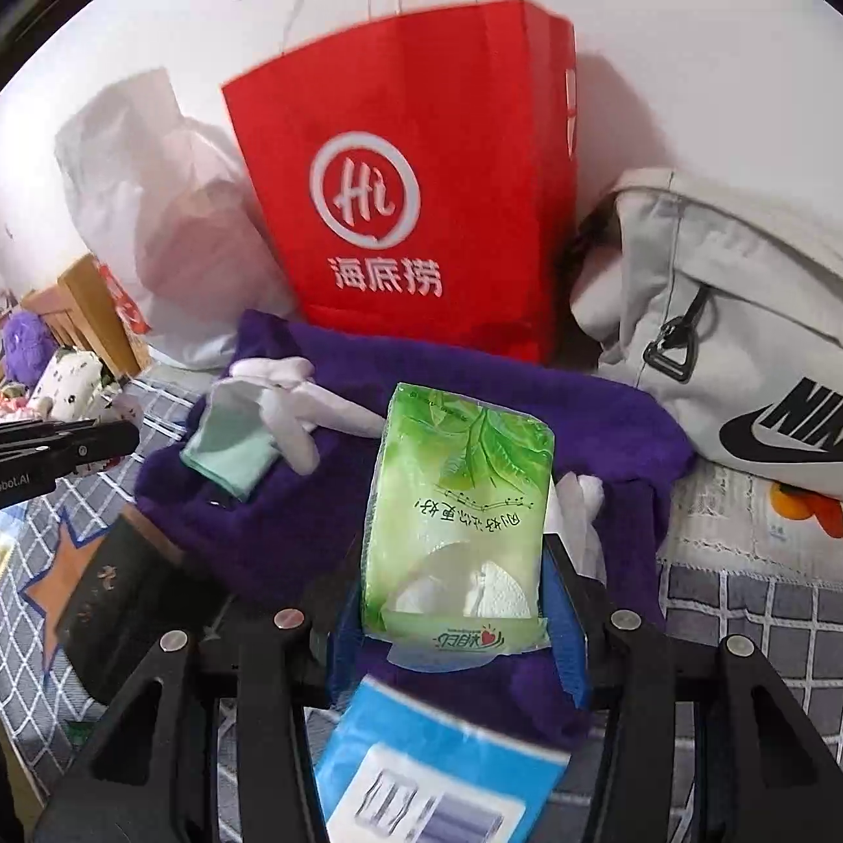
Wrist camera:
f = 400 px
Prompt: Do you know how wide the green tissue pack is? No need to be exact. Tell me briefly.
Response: Close to 5 centimetres.

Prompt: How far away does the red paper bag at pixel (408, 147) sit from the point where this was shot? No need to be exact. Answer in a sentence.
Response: It's roughly 18 centimetres from the lens.

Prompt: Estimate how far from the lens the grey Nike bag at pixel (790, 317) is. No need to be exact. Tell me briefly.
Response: Around 16 centimetres.

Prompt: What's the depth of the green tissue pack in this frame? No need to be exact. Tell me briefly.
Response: Maybe 11 centimetres.

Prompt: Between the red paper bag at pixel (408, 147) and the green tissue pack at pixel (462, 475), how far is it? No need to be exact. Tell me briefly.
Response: roughly 20 centimetres

